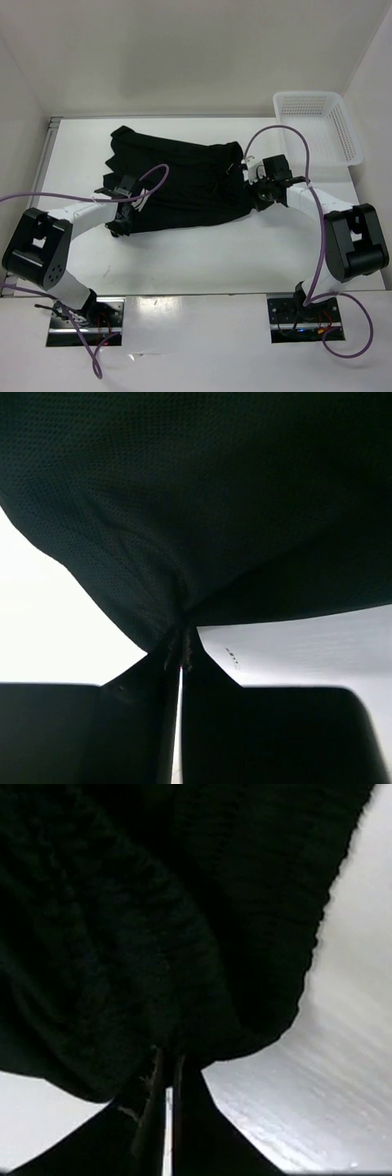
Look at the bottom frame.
- pixel (x=273, y=1084) camera distance: 7 in
- pixel (x=219, y=885) z distance from camera: 6 in
- Euclidean the ribbed waistband seen at (x=149, y=927)–pixel (x=366, y=1074): 3 in
- the ribbed waistband seen at (x=149, y=927) range from camera: 6 in
- pixel (x=316, y=1049) distance from viewpoint: 7 in
